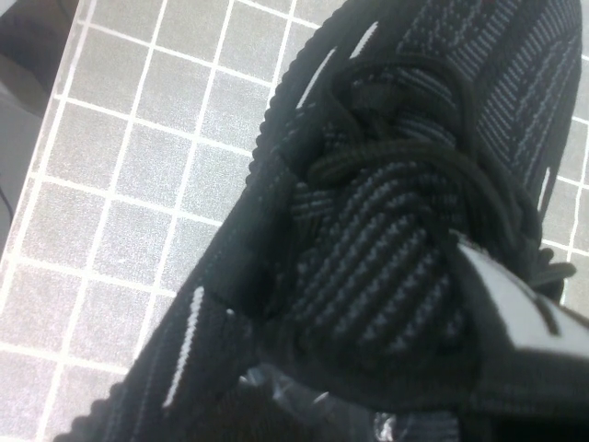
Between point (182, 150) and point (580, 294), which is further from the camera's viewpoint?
point (580, 294)

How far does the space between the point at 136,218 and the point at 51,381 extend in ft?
0.335

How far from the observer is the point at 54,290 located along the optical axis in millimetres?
317

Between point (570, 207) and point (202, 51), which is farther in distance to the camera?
point (570, 207)

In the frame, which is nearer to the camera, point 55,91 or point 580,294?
point 55,91

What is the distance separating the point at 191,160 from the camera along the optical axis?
1.129 ft

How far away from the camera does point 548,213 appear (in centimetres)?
40.2

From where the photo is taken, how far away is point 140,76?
342 mm

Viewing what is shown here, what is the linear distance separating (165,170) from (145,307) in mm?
83

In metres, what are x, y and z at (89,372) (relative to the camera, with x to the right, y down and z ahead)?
(-0.112, 0.082, 0.316)

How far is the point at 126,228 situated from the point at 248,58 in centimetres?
13.4

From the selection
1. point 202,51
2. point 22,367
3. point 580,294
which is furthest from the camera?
point 580,294

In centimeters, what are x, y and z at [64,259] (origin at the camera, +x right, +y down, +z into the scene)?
(-12.7, 1.8, 32.0)

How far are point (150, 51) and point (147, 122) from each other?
45 mm

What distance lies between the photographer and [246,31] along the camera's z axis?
0.362 meters

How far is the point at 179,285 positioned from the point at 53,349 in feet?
0.252

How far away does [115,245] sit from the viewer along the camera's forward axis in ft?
1.074

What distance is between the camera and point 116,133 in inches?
13.19

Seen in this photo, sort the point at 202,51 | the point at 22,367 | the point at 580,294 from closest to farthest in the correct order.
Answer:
1. the point at 22,367
2. the point at 202,51
3. the point at 580,294

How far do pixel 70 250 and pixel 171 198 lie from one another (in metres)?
0.065

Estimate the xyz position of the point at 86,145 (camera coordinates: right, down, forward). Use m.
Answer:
(-0.119, -0.049, 0.330)

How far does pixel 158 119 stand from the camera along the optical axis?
342 mm

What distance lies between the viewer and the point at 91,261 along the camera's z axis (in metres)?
0.323
